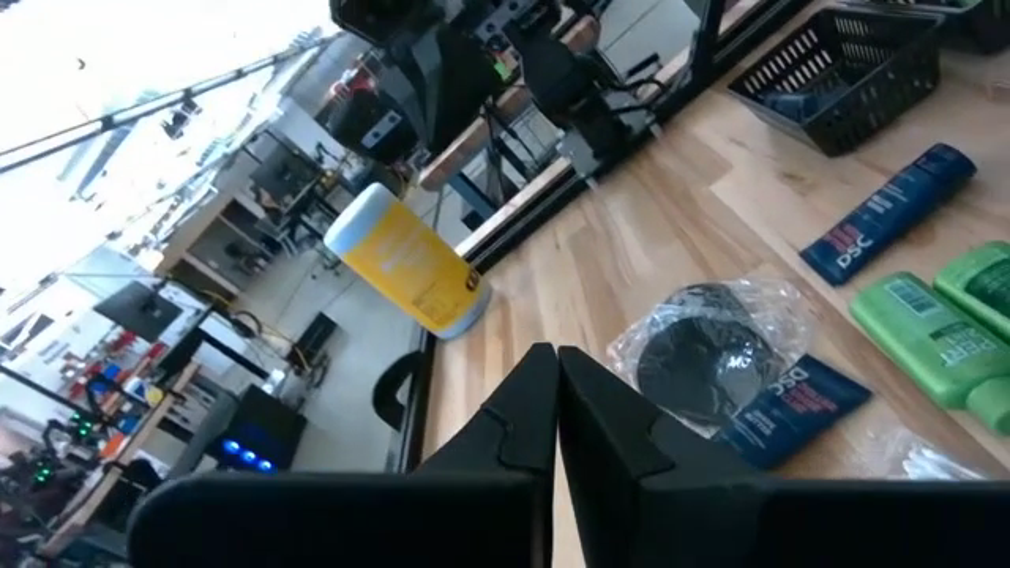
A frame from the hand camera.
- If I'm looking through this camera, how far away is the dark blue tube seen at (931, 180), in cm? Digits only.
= 31.2
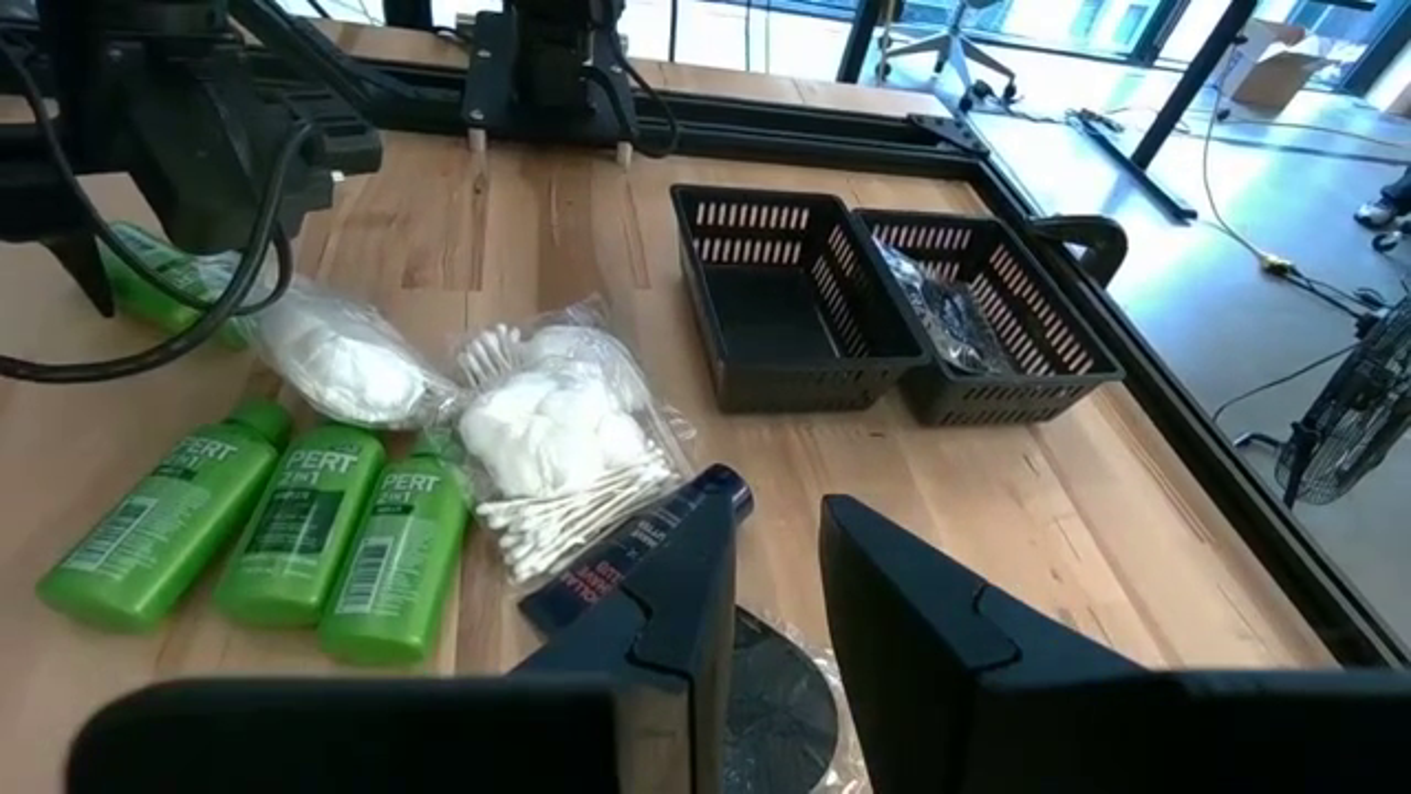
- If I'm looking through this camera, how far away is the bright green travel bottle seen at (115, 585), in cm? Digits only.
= 23.7
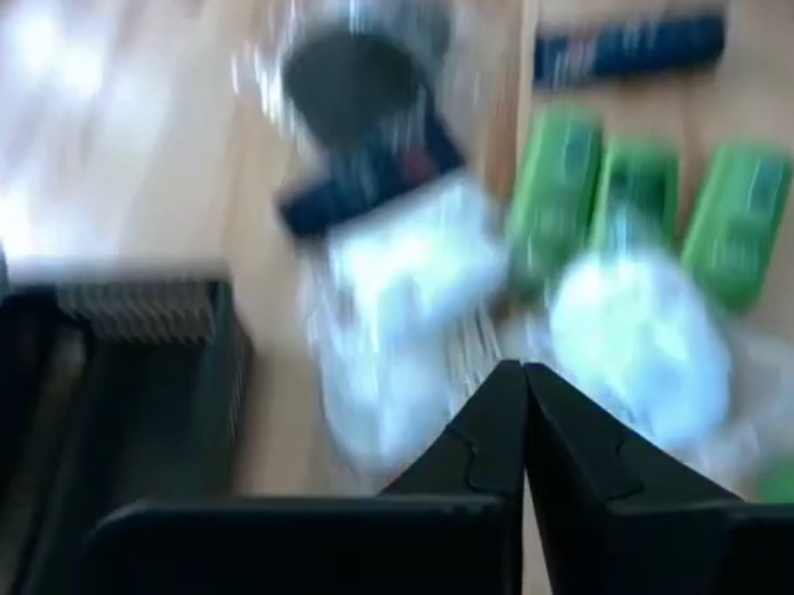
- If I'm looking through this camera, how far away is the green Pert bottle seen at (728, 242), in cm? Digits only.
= 23.9
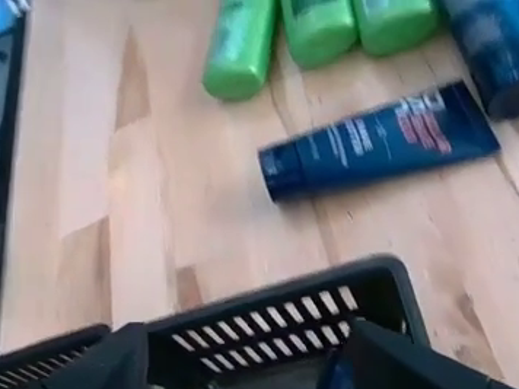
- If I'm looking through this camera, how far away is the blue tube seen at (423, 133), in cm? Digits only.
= 21.2
